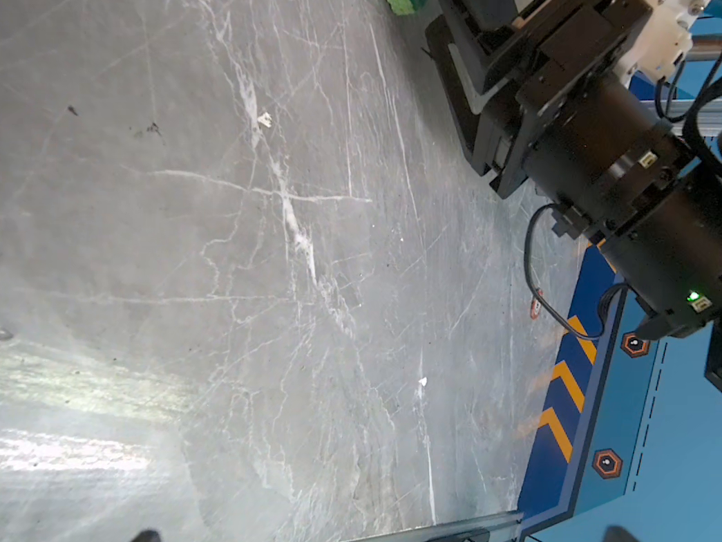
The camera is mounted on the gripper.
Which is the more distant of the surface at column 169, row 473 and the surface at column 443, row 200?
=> The surface at column 443, row 200
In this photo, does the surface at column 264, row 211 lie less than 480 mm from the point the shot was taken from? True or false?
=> True
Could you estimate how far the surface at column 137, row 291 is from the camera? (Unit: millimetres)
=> 182 mm
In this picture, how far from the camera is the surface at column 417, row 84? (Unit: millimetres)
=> 308 mm
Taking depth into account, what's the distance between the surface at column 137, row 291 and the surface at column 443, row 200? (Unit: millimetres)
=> 241 mm
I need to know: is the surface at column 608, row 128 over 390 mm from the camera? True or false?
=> False
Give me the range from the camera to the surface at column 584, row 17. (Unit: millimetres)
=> 192 mm
